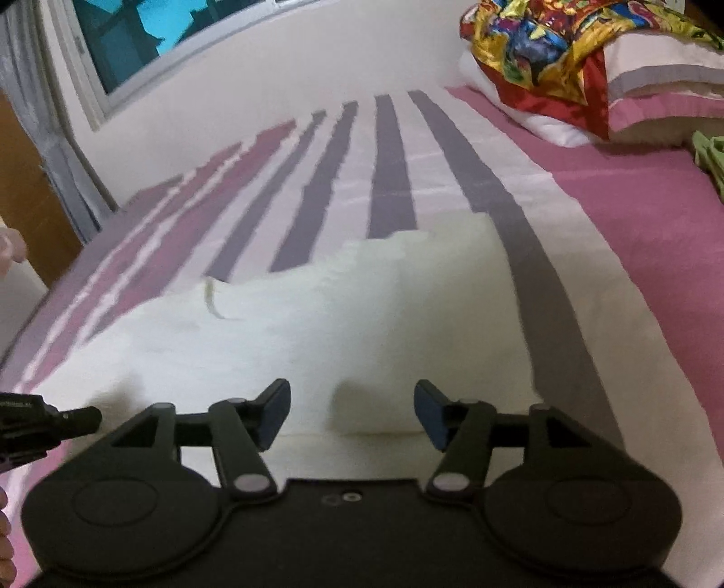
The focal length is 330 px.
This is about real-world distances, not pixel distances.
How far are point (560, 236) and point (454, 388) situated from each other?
0.566ft

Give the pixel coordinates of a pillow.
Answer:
(656,91)

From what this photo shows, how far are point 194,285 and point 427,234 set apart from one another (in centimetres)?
26.8

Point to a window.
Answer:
[135,36]

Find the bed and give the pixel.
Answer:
(632,234)

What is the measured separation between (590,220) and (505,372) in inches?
7.43

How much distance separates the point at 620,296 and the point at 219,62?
1.238 m

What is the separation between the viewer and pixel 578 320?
186mm

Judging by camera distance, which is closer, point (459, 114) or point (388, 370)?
point (388, 370)

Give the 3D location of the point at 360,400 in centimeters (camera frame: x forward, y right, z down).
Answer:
(19.3, 0.4, 5.6)

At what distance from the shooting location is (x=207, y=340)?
0.893 ft

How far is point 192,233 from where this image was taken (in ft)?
1.653

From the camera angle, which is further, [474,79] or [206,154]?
[206,154]

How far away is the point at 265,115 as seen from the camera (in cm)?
98.8

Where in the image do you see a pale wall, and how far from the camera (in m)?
[317,58], 0.854 m

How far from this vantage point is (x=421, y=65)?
844 mm

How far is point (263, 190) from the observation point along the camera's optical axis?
53.8 centimetres

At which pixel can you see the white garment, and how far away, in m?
(317, 324), 0.246 m

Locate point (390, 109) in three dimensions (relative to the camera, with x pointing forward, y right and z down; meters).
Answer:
(0.741, 0.093, -0.496)

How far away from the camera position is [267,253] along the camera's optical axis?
36.2 cm

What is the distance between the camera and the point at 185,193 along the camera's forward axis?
77.2cm

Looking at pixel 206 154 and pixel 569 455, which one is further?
pixel 206 154
